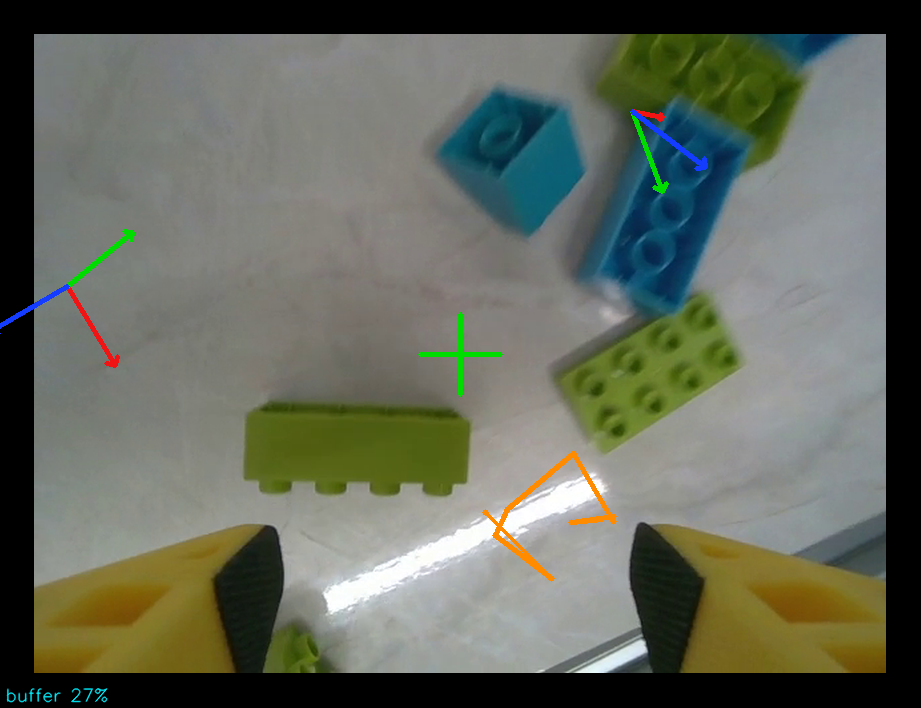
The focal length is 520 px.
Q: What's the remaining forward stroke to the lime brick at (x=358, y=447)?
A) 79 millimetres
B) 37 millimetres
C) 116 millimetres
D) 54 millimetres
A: D) 54 millimetres
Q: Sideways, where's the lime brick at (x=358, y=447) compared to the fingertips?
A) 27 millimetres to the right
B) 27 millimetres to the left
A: B) 27 millimetres to the left
